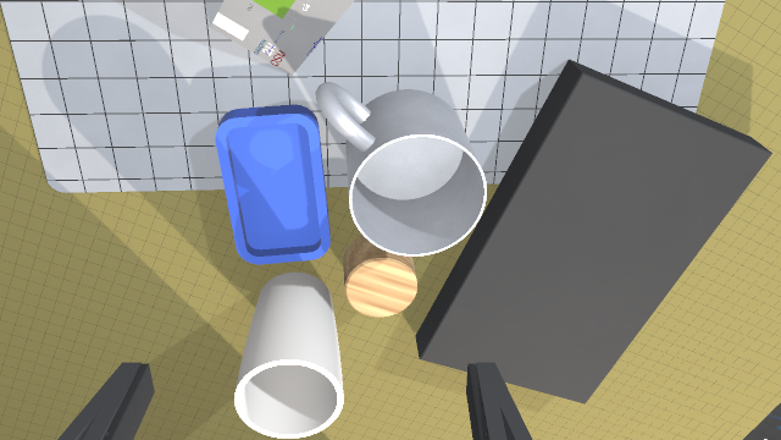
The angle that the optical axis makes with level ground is 59°.
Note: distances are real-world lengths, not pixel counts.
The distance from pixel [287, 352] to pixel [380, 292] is 3 inches.
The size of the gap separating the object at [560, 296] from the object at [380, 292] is 1 inch.
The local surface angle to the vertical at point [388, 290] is 90°.
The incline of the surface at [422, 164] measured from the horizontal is 0°.
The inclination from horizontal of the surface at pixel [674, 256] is 0°.
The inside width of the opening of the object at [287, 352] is 2 inches.
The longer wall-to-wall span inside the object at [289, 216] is 3 inches.
